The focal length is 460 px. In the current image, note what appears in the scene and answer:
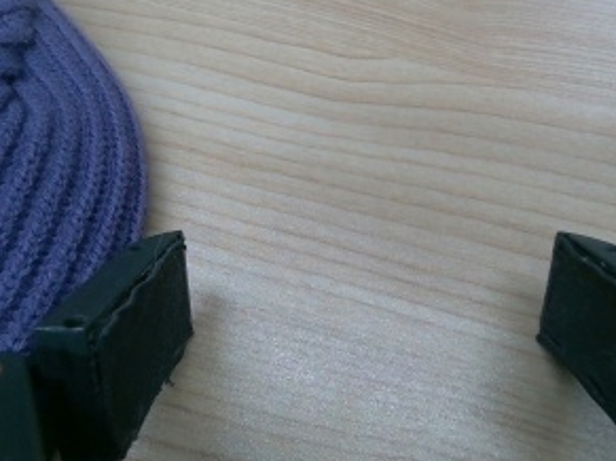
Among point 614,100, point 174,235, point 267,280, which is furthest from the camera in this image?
point 614,100

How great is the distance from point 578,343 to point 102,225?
0.10 meters

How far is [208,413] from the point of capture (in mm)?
94

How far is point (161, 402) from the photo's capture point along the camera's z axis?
9.6 centimetres

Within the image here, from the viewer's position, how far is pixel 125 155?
4.72 inches

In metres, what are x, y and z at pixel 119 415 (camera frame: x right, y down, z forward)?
(-0.026, 0.026, 0.064)

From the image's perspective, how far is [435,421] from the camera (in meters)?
0.09

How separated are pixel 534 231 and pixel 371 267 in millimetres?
41

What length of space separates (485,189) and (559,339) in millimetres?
43

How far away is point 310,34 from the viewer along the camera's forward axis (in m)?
0.15

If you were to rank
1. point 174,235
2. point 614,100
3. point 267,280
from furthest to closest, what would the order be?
point 614,100 > point 267,280 > point 174,235

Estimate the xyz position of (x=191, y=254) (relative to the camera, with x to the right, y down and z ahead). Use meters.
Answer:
(-0.028, 0.006, 0.112)

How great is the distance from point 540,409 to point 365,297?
0.04m

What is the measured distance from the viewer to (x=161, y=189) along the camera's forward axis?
12.1cm

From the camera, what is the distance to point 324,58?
142 mm

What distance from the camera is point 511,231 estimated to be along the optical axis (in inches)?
4.36

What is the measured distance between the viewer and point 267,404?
95 mm

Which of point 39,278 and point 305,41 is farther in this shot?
point 305,41

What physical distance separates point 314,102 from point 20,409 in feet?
0.34

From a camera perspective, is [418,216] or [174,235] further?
[418,216]

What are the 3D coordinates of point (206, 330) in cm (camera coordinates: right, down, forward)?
(-2.2, 2.2, 10.3)
